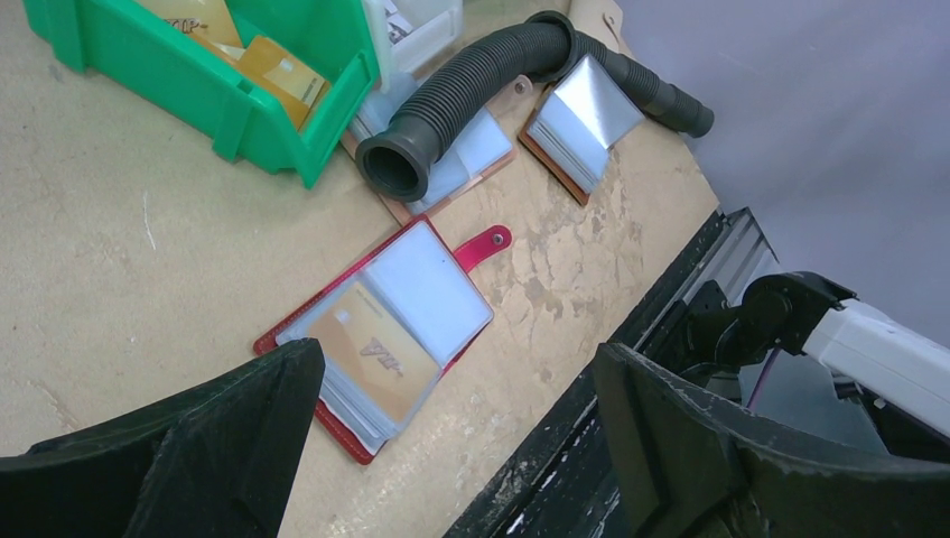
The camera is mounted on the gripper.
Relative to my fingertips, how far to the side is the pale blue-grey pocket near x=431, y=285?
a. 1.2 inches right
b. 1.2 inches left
b.
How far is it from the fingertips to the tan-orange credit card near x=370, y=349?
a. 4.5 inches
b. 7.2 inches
b.
